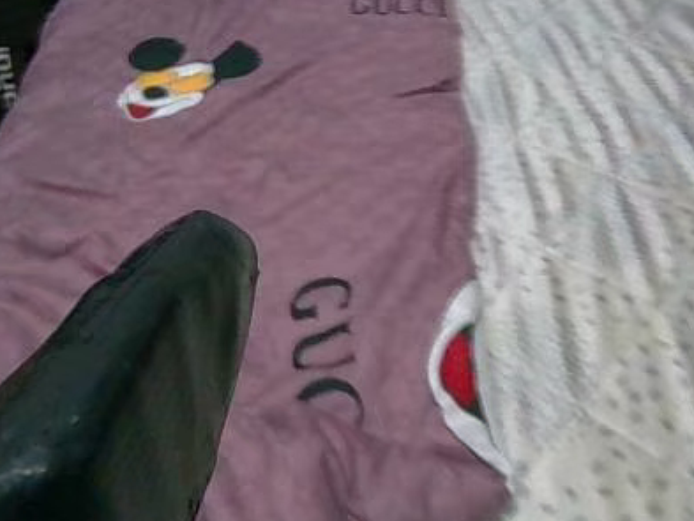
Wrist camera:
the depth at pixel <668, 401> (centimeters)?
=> Approximately 42.5cm.
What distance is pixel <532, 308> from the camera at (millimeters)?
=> 486mm, roughly.
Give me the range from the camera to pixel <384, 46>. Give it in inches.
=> The camera is 27.2in from pixel <384, 46>.
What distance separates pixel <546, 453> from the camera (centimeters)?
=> Maybe 41.8cm.
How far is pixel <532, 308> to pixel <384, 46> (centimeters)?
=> Straight line: 32.8cm.
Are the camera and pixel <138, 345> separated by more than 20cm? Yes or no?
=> No.
